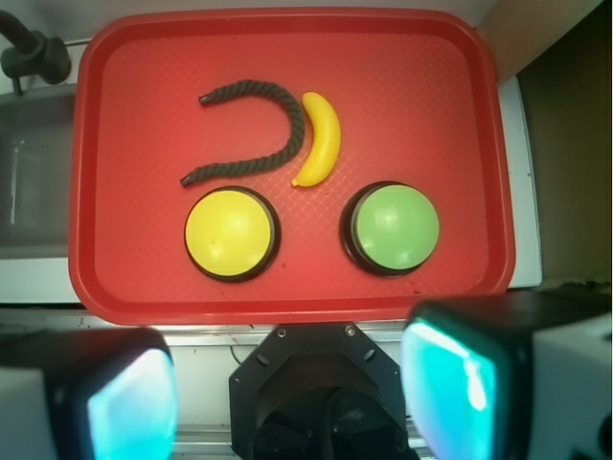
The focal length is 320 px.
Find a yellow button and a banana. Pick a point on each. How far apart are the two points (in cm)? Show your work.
Yellow button: pixel (231, 233), depth ≈ 25.7 cm
Banana: pixel (318, 139), depth ≈ 27.4 cm
Gap in the image plane ≈ 10.9 cm
Depth gap = 27.4 - 25.7 = 1.7 cm
Total distance = sqrt(gap in the image plane^2 + depth gap^2) = sqrt(10.9^2 + 1.7^2) = 11.0 cm
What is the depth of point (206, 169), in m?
0.282
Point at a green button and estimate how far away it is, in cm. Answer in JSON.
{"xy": [393, 229], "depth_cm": 25.4}
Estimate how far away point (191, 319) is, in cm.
27.7
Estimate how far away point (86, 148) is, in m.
0.285
